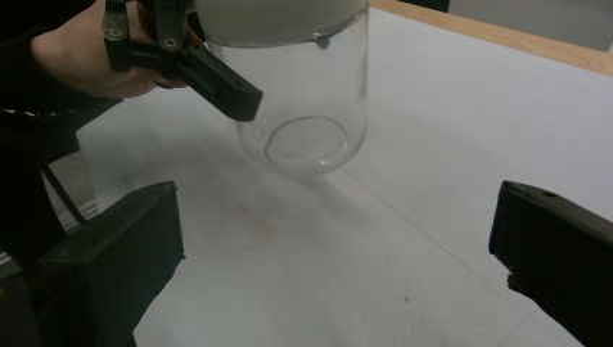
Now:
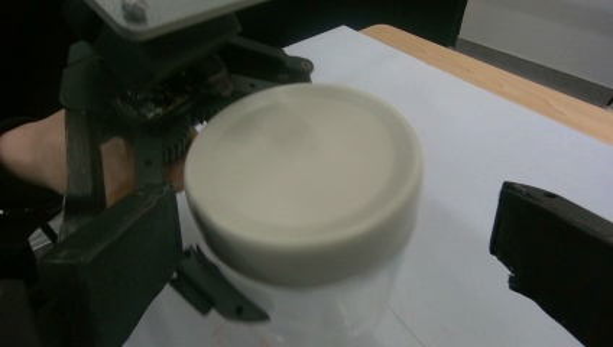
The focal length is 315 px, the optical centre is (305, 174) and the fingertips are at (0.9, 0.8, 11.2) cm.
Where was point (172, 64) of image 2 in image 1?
out of view
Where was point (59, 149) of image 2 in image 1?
[89, 32]
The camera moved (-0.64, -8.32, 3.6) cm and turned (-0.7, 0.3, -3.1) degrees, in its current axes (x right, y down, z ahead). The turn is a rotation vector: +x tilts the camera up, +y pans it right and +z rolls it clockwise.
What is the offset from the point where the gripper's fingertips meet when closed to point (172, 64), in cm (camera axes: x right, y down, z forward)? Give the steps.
In image 1: out of view, so can't triangulate
Depth by eye ~ 13.8 cm
Right of the camera = (x - centre x) * depth / focal length = (172 - 305) * 13.8 / 315 = -5.8 cm
Down from the camera = (y - centre y) * depth / focal length = (64 - 174) * 13.8 / 315 = -4.8 cm
Offset = (right, down, depth) - fingertips = (-5.8, -4.8, 13.8) - (0.9, 0.8, 11.2) = (-6.7, -5.6, 2.6) cm
Between the fingers? no
